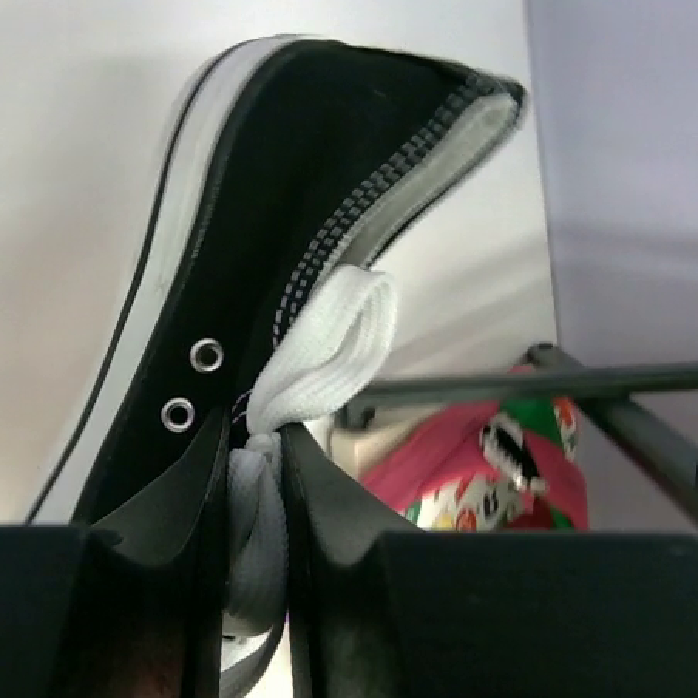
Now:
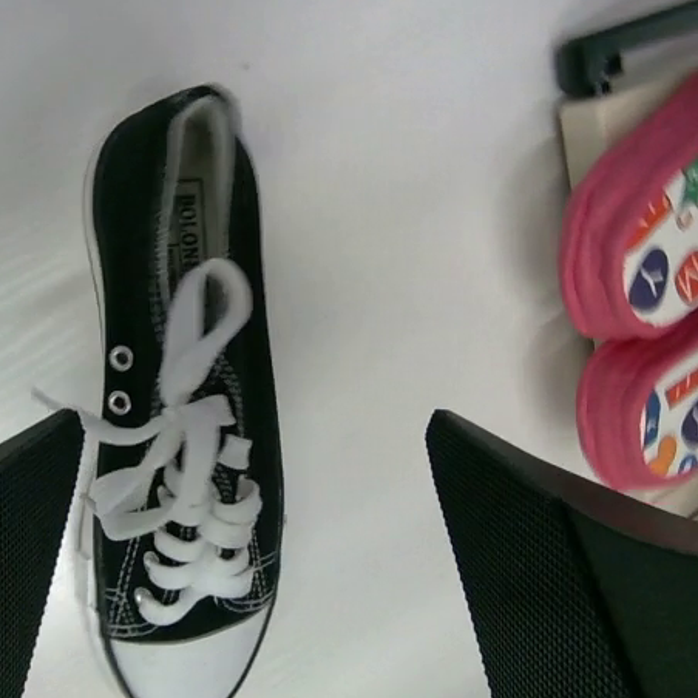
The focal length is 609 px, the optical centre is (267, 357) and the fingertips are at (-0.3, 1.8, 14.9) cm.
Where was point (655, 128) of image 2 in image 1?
[392, 465]
